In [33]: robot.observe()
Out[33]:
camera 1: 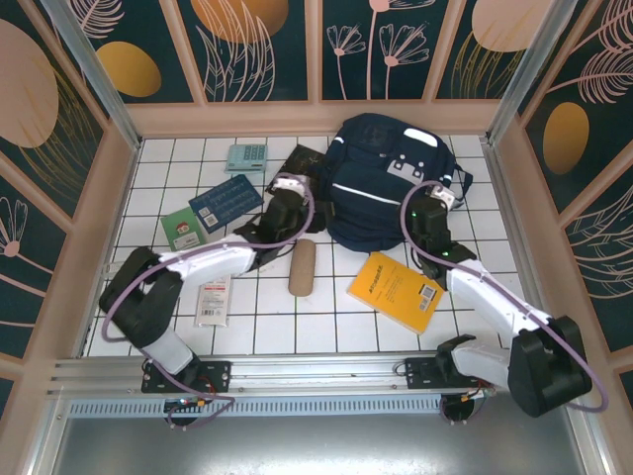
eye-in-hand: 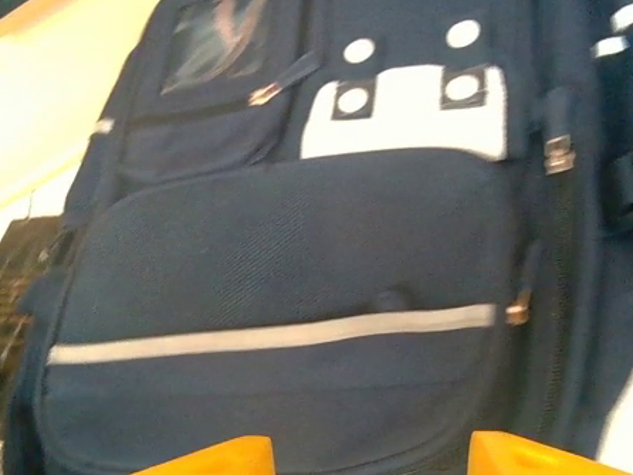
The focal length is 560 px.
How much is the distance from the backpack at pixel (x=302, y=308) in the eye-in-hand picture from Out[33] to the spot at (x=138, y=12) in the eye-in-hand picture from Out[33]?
~32.6 cm.

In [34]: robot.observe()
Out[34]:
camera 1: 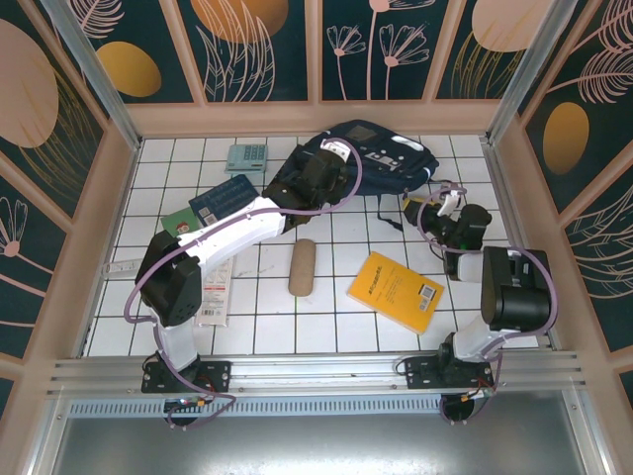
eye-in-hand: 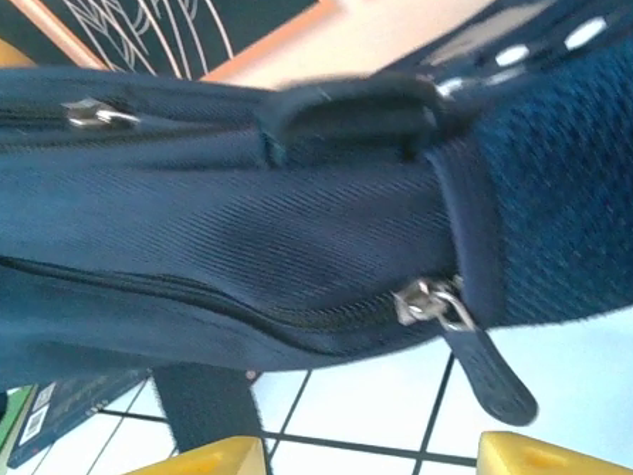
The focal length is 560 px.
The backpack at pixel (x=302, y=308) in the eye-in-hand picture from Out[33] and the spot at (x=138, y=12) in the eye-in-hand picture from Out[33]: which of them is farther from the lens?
The spot at (x=138, y=12) in the eye-in-hand picture from Out[33].

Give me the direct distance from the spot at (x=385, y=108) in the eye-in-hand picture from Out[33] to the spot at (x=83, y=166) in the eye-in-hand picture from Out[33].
~21.9 cm.

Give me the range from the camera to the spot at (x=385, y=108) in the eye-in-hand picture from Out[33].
~29.8 cm.

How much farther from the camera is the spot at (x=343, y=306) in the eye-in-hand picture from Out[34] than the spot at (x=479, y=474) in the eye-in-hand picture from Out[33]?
3.1 cm.

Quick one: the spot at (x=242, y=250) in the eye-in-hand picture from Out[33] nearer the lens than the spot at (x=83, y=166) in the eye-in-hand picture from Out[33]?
Yep.

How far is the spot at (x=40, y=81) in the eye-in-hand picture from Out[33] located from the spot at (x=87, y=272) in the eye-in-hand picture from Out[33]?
~24.1 cm.

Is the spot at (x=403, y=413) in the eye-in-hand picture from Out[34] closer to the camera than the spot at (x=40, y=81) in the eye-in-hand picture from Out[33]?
Yep.

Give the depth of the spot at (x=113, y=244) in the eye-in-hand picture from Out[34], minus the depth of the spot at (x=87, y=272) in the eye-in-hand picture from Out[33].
-20.3 cm.

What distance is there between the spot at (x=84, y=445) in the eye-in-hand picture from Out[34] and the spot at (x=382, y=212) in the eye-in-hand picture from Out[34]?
~45.1 cm.

